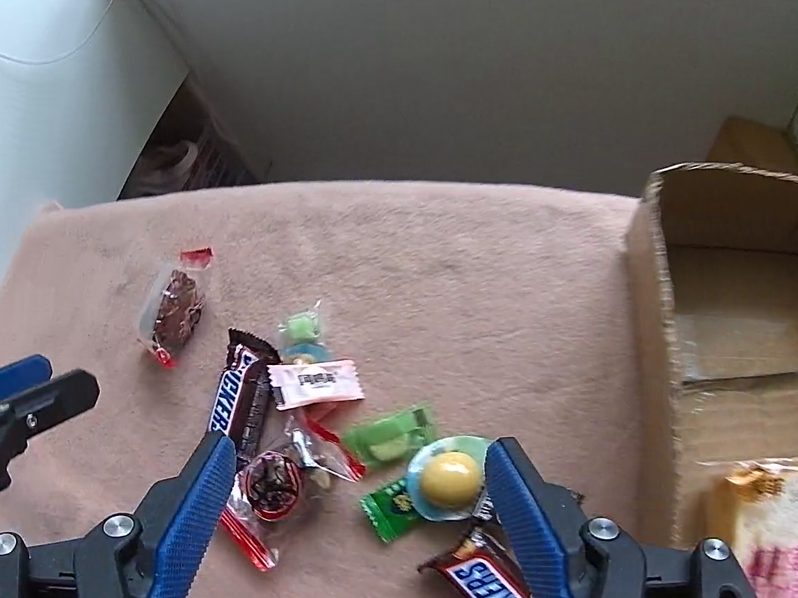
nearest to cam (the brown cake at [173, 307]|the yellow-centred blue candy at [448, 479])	the yellow-centred blue candy
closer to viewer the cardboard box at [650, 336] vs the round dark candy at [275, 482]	the cardboard box
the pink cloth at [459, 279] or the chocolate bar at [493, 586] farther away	the pink cloth
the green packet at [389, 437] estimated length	44 millimetres
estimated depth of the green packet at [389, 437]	204 millimetres
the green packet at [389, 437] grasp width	24 millimetres
